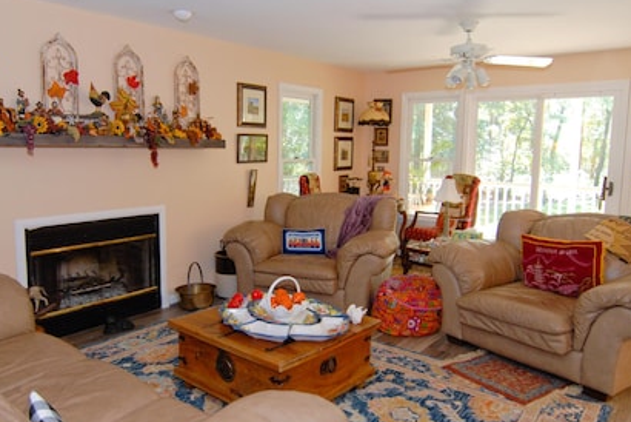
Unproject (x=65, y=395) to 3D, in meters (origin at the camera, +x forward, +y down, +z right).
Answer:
(1.87, 0.66, -0.90)

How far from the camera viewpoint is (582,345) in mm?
3211

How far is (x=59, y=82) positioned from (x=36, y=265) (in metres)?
1.28

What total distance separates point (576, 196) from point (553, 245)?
8.68 ft

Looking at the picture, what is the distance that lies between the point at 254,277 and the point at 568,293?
228 cm

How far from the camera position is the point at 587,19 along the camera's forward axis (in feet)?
14.7

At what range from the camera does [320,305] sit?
10.2 ft

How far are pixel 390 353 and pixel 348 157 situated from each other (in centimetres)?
371

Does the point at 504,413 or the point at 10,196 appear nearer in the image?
the point at 504,413

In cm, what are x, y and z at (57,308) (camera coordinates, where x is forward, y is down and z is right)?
(385, 71, -187)

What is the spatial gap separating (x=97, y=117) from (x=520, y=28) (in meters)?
3.34

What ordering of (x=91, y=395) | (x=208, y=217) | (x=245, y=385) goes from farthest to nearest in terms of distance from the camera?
(x=208, y=217), (x=245, y=385), (x=91, y=395)

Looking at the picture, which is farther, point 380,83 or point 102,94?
point 380,83

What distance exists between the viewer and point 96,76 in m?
4.04

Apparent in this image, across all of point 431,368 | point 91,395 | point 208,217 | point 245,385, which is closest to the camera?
point 91,395

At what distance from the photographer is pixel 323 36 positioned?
4.94m

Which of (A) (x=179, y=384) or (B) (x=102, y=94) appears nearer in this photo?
(A) (x=179, y=384)

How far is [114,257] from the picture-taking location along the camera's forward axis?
4.36 metres

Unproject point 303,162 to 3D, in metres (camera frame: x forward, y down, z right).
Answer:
(6.38, -0.54, -0.14)

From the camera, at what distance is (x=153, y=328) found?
406 centimetres

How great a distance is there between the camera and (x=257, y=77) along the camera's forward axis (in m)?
5.51

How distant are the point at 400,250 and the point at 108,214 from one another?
3.48 meters

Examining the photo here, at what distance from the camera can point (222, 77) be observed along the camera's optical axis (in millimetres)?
5120
